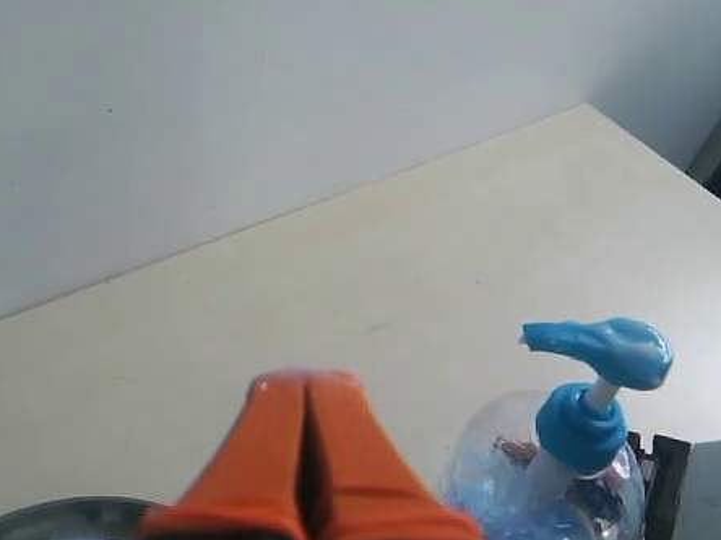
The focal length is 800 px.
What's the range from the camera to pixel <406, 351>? 25.3 inches
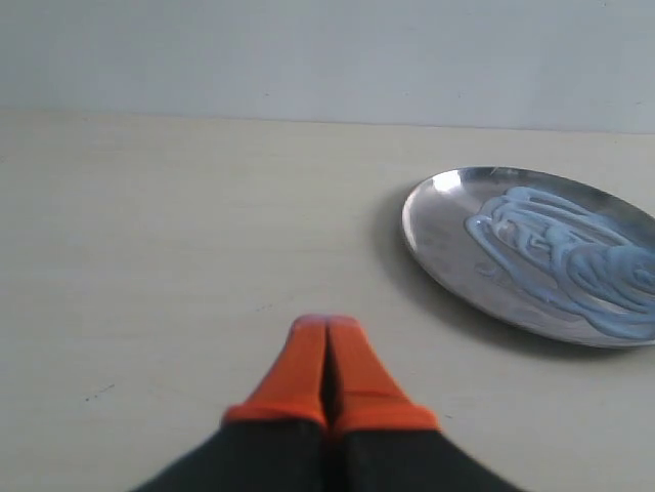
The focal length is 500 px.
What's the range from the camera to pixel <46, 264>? 15.7 inches
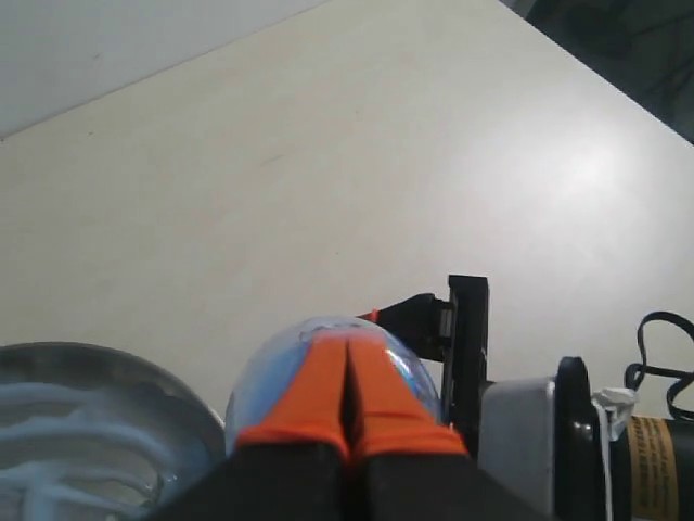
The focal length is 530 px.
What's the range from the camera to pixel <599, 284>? 19.6 inches
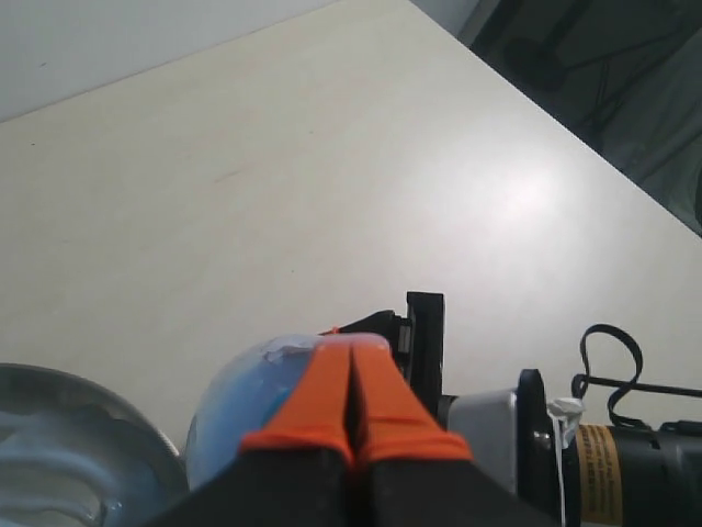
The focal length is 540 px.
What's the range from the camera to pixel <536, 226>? 24.0 inches
